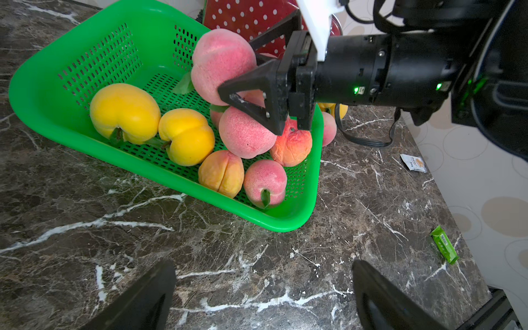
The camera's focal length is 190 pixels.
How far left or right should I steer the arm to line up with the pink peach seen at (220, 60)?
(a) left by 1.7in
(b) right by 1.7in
a
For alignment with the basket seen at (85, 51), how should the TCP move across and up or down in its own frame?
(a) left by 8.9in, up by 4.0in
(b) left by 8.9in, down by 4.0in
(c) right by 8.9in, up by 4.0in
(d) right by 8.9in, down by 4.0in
a
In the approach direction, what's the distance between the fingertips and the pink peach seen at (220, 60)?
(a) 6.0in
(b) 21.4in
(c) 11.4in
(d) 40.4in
a
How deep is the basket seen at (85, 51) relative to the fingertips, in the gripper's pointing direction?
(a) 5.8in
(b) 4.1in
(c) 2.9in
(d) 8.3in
d
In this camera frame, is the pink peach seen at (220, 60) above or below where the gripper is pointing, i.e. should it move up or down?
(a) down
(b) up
b
